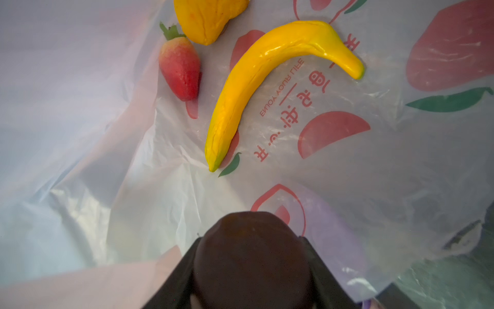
**The red strawberry near <179, 60> is not as close as the yellow banana near <299, 39> to which side edge of the photo, right or left?**
right

**If a tracker's offset is estimated x minus true x (rightward positive), and it put the estimate on the red strawberry near <179, 60> when the truth was the yellow banana near <299, 39>, is the offset positive or negative?**
negative

